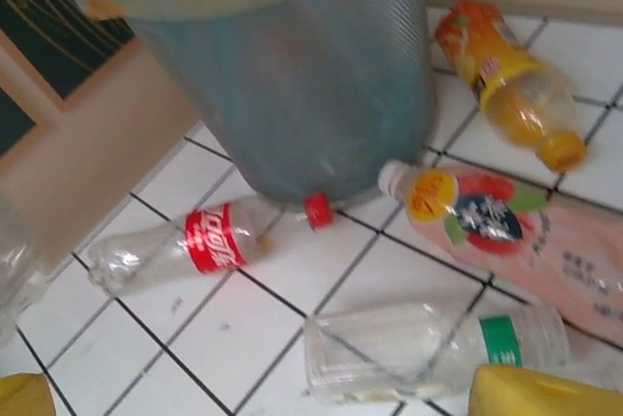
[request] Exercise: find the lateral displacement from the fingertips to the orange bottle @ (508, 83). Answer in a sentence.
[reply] In the left-right direction, the orange bottle @ (508, 83) is displaced from the claw by 21.5cm to the right.
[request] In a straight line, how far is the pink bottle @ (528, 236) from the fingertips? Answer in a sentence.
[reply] The pink bottle @ (528, 236) is located 30.0cm from the end effector's fingertips.
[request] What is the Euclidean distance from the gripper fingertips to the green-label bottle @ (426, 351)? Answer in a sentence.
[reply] From the end effector fingertips to the green-label bottle @ (426, 351) it is 31.1cm.
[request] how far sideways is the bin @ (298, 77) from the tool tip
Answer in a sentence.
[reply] Measured sideways from the fingers, the position of the bin is 3.3cm to the right.
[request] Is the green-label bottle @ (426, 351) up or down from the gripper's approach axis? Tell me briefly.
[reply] Shift down.
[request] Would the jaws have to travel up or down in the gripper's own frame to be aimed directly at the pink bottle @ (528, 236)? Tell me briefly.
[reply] Go down.
